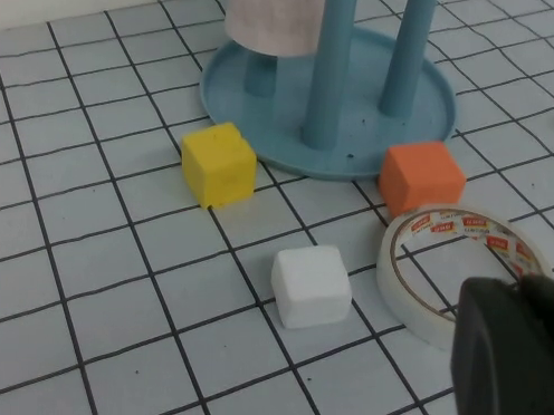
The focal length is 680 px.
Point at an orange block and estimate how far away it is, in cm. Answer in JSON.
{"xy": [421, 174], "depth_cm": 40.1}
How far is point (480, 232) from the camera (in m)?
0.405
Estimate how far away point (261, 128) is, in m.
0.474
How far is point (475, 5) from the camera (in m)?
0.648
